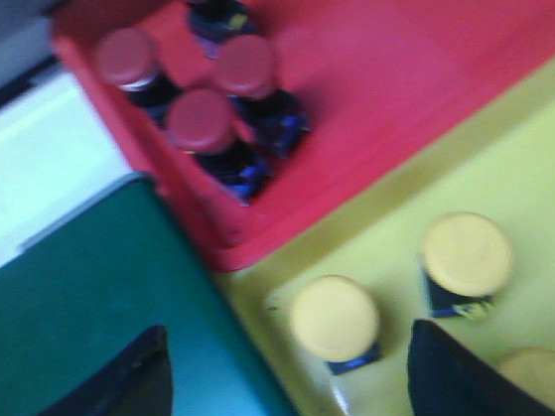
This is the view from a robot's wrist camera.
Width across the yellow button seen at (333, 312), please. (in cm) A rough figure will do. Approx. 4 centimetres.
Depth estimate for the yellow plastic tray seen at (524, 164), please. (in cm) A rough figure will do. Approx. 30 centimetres.
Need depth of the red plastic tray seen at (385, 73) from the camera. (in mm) Approx. 336 millimetres.
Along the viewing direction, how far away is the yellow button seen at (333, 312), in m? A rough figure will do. Approx. 0.22 metres.
